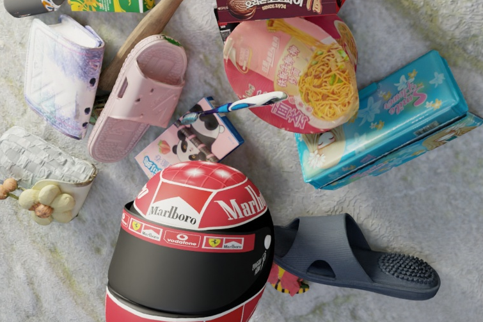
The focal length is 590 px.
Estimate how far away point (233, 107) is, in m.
0.79
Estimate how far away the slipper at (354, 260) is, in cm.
84.8
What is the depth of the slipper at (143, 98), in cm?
85.8
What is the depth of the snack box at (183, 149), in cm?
88.1
